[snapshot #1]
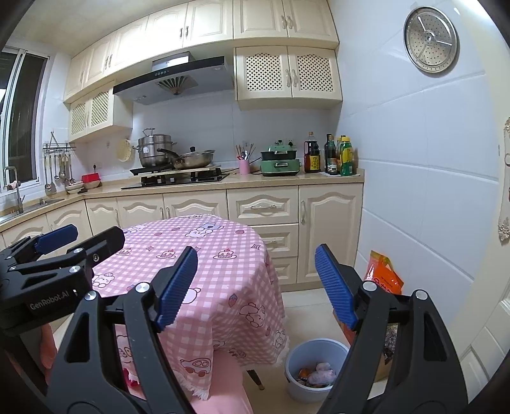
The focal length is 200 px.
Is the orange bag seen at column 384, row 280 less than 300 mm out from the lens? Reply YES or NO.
NO
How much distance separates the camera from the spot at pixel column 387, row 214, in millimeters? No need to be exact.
835 mm
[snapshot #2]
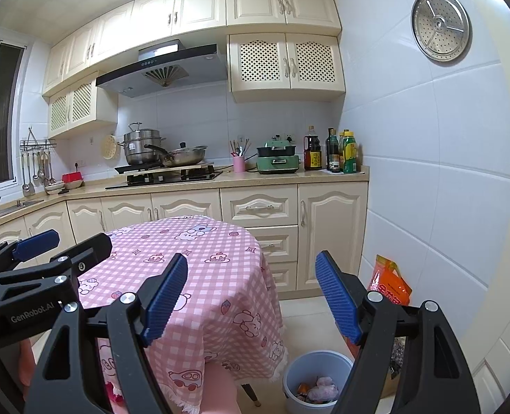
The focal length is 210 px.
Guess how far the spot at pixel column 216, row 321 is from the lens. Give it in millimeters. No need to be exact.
305 mm
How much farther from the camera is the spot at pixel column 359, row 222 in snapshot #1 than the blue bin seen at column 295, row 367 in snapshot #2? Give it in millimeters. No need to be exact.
532 mm
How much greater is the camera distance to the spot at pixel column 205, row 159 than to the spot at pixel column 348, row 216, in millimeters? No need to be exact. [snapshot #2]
473 mm
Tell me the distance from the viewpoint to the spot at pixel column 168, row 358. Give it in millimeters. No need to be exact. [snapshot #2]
240 mm
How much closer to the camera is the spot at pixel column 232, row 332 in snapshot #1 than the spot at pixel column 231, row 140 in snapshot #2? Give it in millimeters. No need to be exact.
1197 mm
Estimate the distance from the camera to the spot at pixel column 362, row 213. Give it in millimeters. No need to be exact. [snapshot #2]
1123 mm
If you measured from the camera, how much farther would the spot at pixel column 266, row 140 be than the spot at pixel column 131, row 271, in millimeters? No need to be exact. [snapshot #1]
1221 mm
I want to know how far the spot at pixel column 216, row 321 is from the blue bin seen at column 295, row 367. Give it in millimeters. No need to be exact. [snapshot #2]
521 mm
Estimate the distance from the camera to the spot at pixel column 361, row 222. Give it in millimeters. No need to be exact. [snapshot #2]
1137 mm
